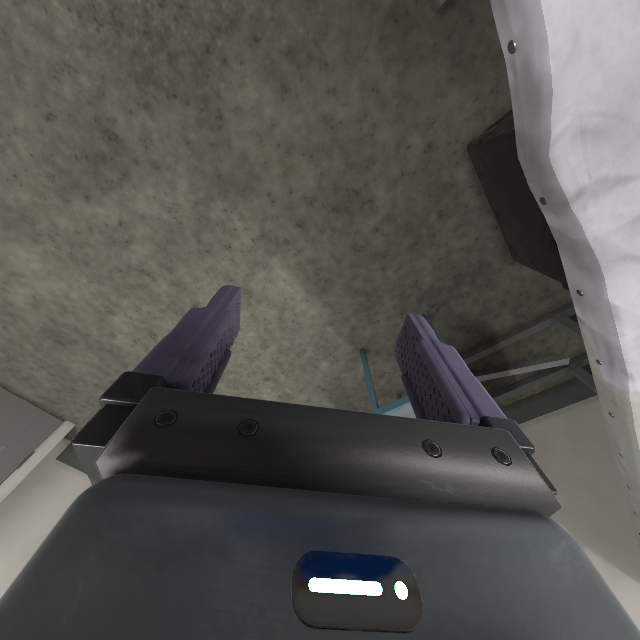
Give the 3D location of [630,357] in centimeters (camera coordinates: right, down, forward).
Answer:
(39.5, 4.8, 33.0)

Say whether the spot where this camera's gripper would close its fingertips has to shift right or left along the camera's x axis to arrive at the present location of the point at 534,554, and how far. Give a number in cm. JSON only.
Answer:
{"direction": "right", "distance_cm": 3.6}

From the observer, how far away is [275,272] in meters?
1.11

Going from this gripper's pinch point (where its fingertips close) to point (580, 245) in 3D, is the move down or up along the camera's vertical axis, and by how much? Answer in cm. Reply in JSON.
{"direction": "up", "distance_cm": 7.8}

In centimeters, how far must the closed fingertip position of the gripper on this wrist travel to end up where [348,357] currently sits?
121.1

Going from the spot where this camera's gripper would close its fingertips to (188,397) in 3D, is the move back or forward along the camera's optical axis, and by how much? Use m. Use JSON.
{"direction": "back", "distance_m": 0.091}

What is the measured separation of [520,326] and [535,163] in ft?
4.17

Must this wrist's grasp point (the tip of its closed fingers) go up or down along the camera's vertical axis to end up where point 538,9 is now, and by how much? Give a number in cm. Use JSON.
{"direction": "up", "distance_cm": 21.9}

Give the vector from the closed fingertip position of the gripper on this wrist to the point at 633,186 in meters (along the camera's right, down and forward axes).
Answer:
(0.281, -0.121, 0.080)

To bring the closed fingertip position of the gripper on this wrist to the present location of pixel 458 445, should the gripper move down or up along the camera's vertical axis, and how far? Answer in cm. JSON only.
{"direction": "down", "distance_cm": 3.0}

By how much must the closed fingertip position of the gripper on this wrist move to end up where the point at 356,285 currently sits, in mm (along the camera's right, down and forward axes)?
(159, -152, 987)

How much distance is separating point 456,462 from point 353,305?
1141mm

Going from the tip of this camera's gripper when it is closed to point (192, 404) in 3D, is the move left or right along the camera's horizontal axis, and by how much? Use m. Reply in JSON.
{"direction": "left", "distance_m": 0.031}

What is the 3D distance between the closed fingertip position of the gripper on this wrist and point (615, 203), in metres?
0.30

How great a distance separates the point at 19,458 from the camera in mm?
1361

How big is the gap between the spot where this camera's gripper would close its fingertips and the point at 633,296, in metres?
0.37

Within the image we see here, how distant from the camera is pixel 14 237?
1.04m

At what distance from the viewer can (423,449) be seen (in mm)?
61

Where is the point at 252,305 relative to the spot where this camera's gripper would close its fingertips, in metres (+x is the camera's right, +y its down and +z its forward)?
(-0.311, -0.067, 1.037)

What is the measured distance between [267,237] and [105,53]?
0.69 m
